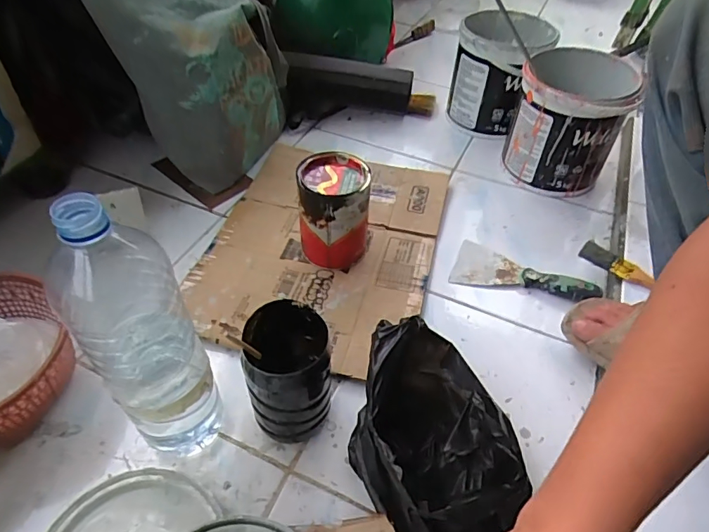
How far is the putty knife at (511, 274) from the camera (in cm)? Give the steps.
Edge pixels: (460, 247), (602, 296)
Real span parallel to the image plane ≈ 21.8 cm
Span in the image = √((602 − 460)² + (296 − 247)²) = 150 px
Focal length ≈ 470 px
Depth = focal length × real span / span in the image = 470 × 21.8 / 150 = 68.3 cm
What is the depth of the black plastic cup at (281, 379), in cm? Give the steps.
Edge pixels: (281, 298), (290, 442)
Real span parallel to the image plane ≈ 14.7 cm
Span in the image = √((290 − 281)² + (442 − 298)²) = 144 px
Depth = focal length × real span / span in the image = 470 × 14.7 / 144 = 48.0 cm
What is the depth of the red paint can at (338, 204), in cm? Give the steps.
Edge pixels: (333, 151), (333, 269)
Real span parallel to the image plane ≈ 16.6 cm
Span in the image = 269 − 151 = 118 px
Depth = focal length × real span / span in the image = 470 × 16.6 / 118 = 66.1 cm
